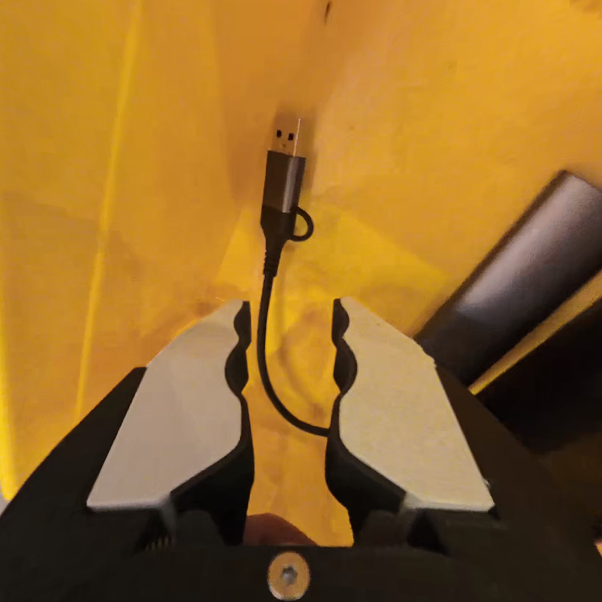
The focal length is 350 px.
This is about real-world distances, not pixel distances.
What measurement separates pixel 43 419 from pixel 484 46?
0.174 m

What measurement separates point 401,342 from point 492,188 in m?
0.067

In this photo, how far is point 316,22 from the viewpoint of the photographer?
0.388 feet

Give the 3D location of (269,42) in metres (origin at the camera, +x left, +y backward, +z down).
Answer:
(0.009, -0.101, -0.068)

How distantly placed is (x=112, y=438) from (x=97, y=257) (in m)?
0.044

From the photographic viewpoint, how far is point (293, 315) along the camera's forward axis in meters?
0.171

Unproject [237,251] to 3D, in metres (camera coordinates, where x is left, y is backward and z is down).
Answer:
(0.029, -0.165, -0.021)

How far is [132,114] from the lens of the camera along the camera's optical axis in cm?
7.2

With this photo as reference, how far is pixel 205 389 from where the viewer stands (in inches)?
3.27

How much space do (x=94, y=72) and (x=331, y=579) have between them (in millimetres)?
86

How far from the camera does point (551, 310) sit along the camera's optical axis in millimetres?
126

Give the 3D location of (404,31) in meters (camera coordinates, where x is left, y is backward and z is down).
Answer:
(-0.031, -0.116, -0.080)

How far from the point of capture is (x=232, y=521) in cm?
9.2

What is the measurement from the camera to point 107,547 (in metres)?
0.051

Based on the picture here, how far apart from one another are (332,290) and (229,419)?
0.094 metres

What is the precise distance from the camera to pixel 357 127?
13.0 cm

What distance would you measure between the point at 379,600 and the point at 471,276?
11.6 cm

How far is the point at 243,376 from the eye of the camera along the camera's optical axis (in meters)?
0.103
